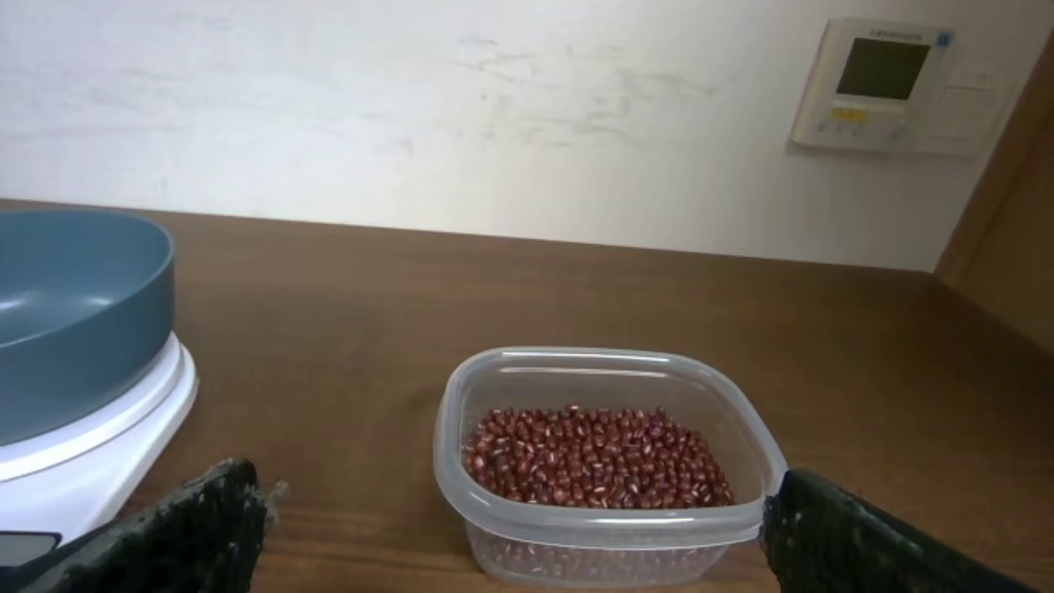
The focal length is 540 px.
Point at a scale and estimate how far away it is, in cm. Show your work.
Position in the image: (74, 468)
Endpoints: (69, 423), (123, 504)
Span in the image = √((123 - 69)² + (504 - 423)²) = 97 px
Actual span ≈ 4.8 cm
Distance = focal length × actual span / span in the image = 540 × 4.8 / 97 = 26.7 cm
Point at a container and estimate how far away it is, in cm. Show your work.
Position in the image: (554, 546)
Endpoints: (435, 467), (784, 467)
Span in the image = 784 - 435 = 349 px
Actual span ≈ 15.7 cm
Distance = focal length × actual span / span in the image = 540 × 15.7 / 349 = 24.3 cm
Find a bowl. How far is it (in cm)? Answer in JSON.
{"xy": [86, 257], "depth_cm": 34.2}
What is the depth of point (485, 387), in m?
0.29
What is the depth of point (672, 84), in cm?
55.3
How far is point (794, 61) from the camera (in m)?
0.55
